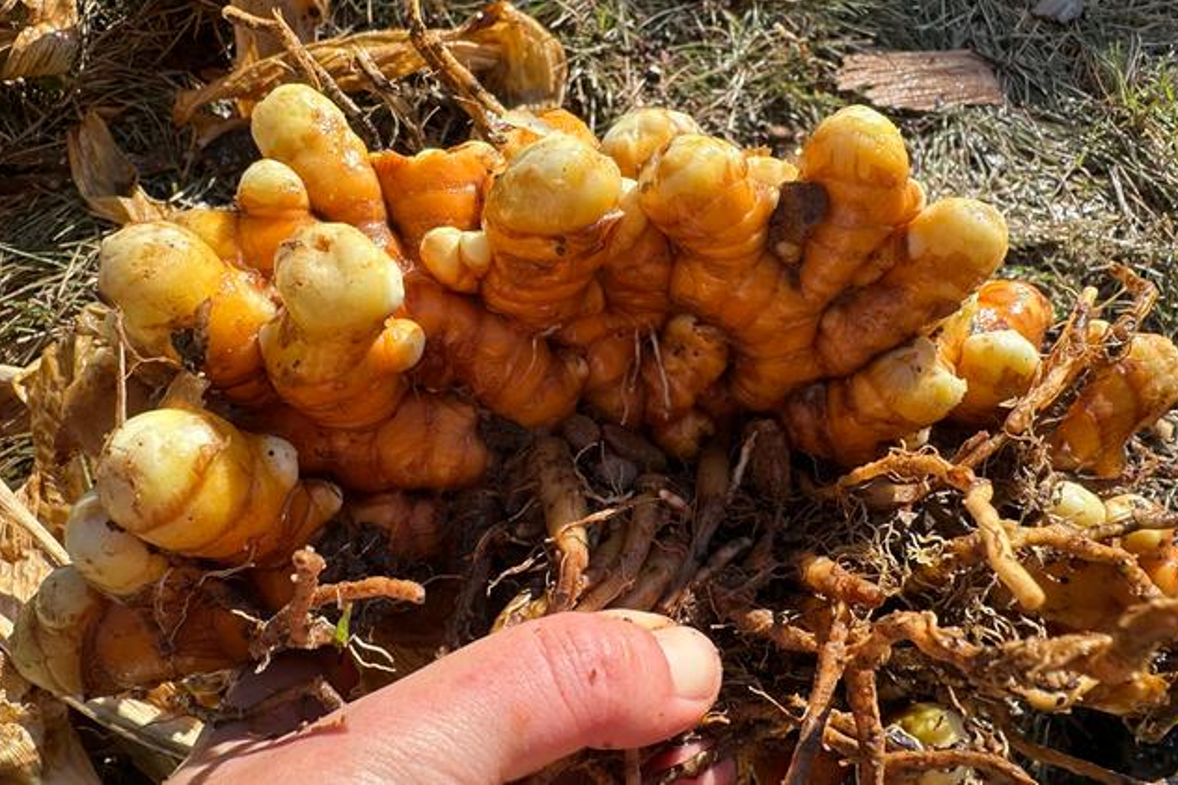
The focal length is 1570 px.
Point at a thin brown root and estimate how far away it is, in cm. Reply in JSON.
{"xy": [561, 517], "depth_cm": 27.4}
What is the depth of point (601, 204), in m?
0.254
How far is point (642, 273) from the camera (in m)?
0.273
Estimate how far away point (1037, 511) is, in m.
0.289
